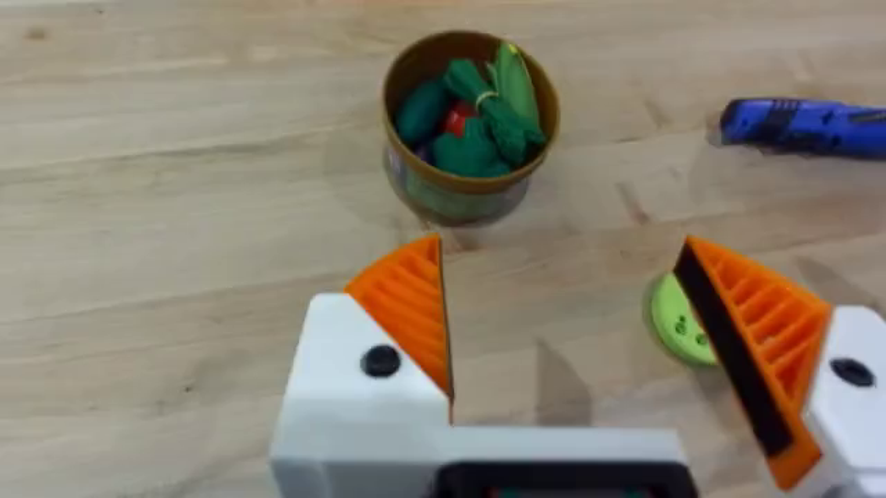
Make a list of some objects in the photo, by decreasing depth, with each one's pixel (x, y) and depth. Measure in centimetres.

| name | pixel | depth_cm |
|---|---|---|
| blue 3D pen | [829, 127] | 40.5 |
| green toy vegetable | [422, 111] | 33.9 |
| green toy vegetable | [474, 154] | 32.4 |
| green toy vegetable | [510, 76] | 32.0 |
| green toy vegetable | [512, 134] | 31.4 |

